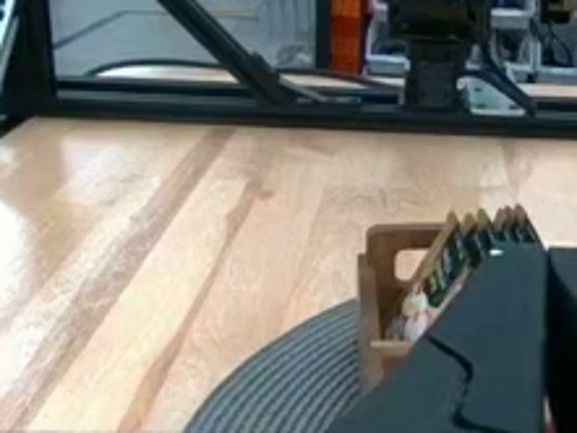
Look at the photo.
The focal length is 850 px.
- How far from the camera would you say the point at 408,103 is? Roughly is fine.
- About 30 inches.
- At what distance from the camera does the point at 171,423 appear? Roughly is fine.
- About 16 inches.
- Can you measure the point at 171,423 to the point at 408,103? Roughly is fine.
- About 17 inches.
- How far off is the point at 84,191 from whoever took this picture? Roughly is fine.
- About 25 inches.
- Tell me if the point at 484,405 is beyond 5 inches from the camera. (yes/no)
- No.
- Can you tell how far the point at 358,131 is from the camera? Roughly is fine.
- About 29 inches.
